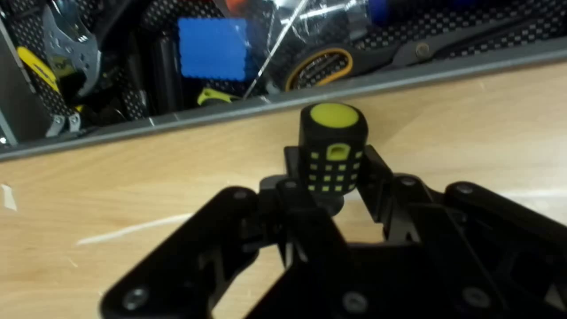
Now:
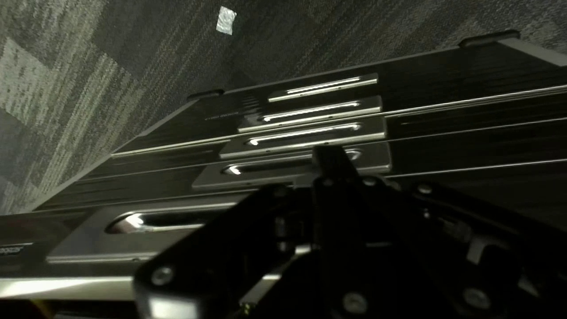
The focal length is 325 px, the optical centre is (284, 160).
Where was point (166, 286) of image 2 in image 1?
on the gripper
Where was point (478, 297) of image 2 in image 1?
on the gripper
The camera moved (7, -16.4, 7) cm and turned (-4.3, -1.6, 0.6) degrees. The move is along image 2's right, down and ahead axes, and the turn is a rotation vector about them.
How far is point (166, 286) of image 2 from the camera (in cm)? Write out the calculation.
Same point in image 1: it moves with the camera, so can't triangulate
Estimated depth ≈ 7.9 cm
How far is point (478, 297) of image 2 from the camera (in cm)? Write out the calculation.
Same point in image 1: it moves with the camera, so can't triangulate
Estimated depth ≈ 6.9 cm
